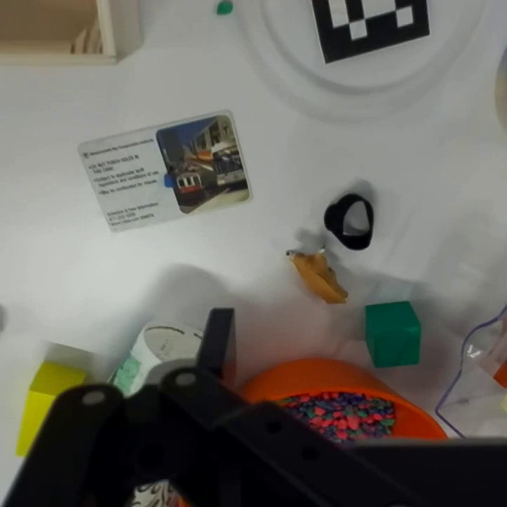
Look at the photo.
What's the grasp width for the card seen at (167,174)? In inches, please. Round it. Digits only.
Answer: 2
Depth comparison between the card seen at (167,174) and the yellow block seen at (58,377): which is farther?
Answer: yellow block
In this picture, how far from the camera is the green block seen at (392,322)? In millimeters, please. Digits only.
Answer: 323
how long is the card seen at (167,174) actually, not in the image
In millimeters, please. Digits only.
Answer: 87
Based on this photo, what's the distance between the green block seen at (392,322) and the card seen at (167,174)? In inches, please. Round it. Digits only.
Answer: 6
